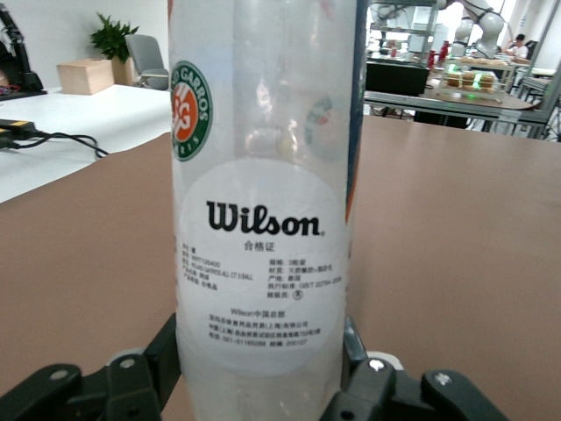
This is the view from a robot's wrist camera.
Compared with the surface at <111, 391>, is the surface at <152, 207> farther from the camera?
yes
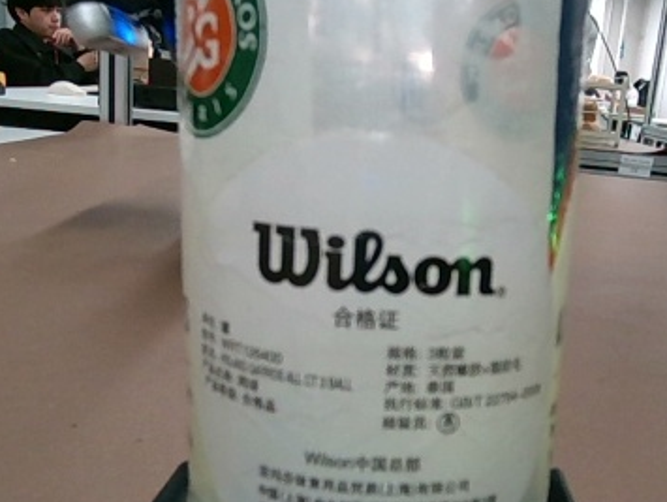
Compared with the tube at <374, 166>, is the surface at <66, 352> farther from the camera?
yes
